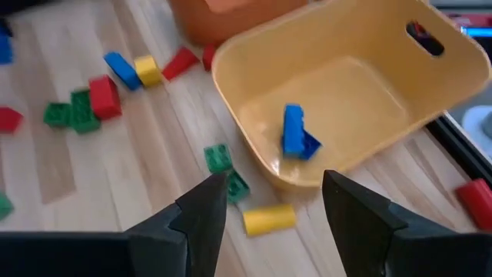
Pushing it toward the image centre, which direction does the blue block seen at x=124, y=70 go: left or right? Right
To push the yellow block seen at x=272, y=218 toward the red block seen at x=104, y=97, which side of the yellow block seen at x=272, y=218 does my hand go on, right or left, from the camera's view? Right
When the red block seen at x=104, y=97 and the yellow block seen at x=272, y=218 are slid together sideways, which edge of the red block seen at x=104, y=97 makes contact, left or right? Right
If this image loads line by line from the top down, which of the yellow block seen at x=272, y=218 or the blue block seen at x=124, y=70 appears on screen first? The blue block
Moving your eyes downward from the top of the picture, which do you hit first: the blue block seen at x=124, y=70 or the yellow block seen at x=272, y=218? The blue block
